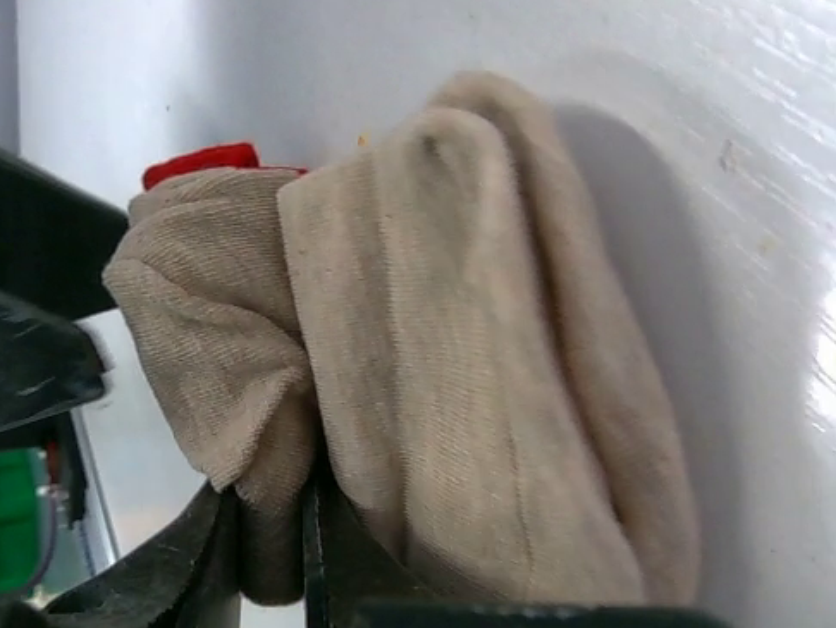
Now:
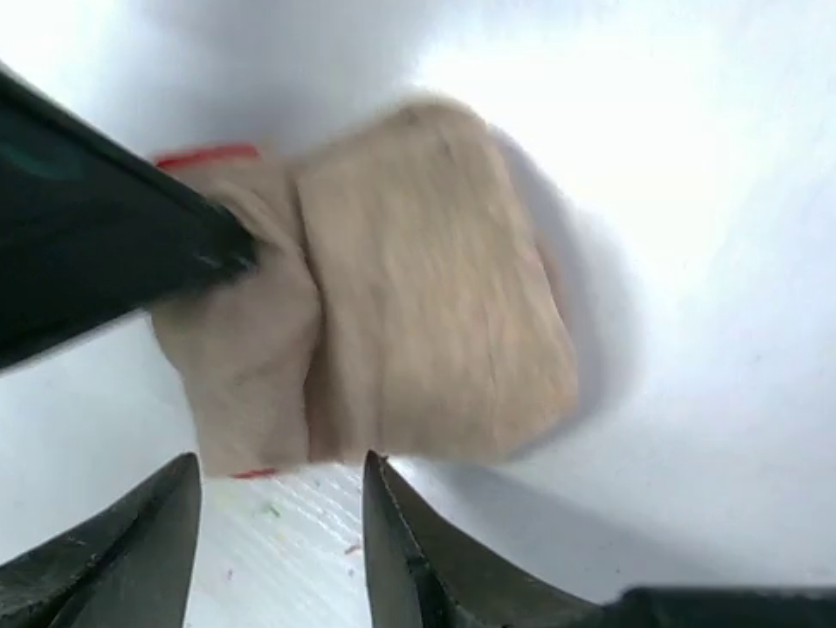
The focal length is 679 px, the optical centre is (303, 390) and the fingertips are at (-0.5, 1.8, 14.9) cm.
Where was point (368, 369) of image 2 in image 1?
[379, 488]
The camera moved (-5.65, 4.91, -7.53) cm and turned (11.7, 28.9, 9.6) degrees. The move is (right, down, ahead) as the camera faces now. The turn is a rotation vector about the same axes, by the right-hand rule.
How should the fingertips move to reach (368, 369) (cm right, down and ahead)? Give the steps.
Same point in image 1: (379, 488)
Lens distortion: small
Without the rotation = (379, 488) rotated by (-11.7, -28.9, -9.6) degrees = (48, 666)
Parallax in x = 48 - 368 = -320 px
Pixels from centre = 48 - 303 = -255 px
Depth = (focal length * move right - pixels from centre * move ahead) / parallax = (679 * (-5.65) - (-255) * (-7.53)) / (-320) = (-3836.35 - 1920.15) / (-320) = -5756.5 / (-320) = 18.0 cm
Right of the camera = (x - centre x) * depth / focal length = (368 - 303) * 18.0 / 679 = 1.7 cm
Down from the camera = (y - centre y) * depth / focal length = (369 - 390) * 18.0 / 679 = -0.6 cm
From the fingertips = (right, down, depth) - fingertips = (1.7, -0.6, 18.0) - (-0.5, 1.8, 14.9) = (2.2, -2.4, 3.1) cm
If I closed now, would that point be between the fingertips? no
